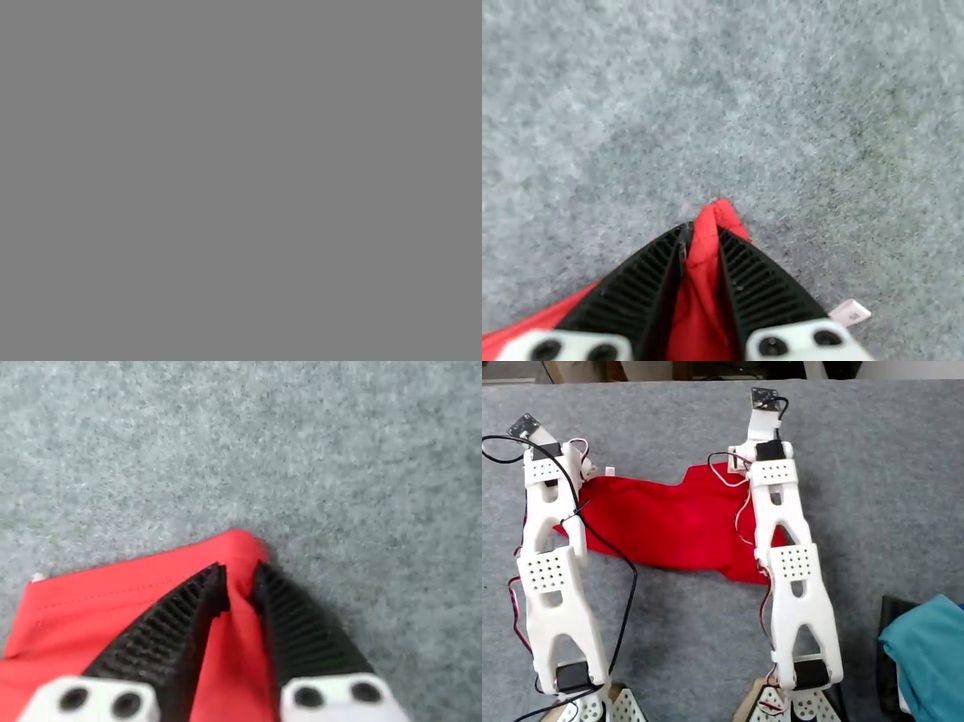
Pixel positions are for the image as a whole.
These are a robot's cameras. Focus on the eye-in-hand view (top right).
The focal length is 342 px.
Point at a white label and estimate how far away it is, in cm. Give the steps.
Position in the image: (848, 312)
Edge pixels: (843, 301), (854, 323)
Span in pixels = √((854 - 843)² + (323 - 301)²) = 25 px
Actual span ≈ 1.0 cm
Distance = focal length × actual span / span in pixels = 342 × 1.0 / 25 = 13.7 cm
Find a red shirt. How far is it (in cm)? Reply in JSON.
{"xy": [708, 225], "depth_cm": 12.7}
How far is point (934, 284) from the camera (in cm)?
15.8
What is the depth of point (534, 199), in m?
0.123
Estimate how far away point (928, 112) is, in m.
0.143
